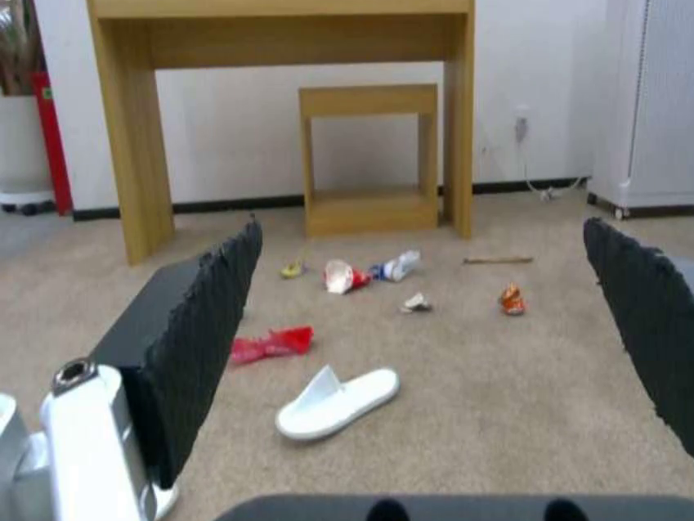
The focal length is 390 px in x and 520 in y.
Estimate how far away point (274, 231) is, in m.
1.804
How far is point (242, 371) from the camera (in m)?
0.930
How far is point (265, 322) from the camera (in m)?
1.122
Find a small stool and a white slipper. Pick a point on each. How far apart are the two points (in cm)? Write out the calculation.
Small stool: pixel (393, 208), depth ≈ 175.6 cm
White slipper: pixel (328, 405), depth ≈ 78.1 cm
Difference across the image ≈ 37.1 cm
Depth difference = 175.6 − 78.1 = 97.5 cm
Total distance = √(difference across the image² + depth difference²) = √(37.1² + 97.5²) = 104.3 cm
